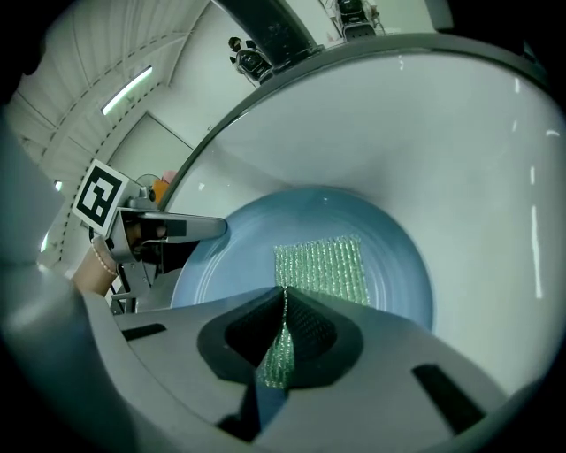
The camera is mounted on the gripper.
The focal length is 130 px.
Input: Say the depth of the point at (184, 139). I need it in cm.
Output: ~283.6 centimetres
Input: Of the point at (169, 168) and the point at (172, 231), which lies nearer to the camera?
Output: the point at (172, 231)
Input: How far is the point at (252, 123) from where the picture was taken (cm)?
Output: ~14.0 centimetres
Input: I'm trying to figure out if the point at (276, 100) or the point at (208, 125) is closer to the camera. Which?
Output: the point at (276, 100)
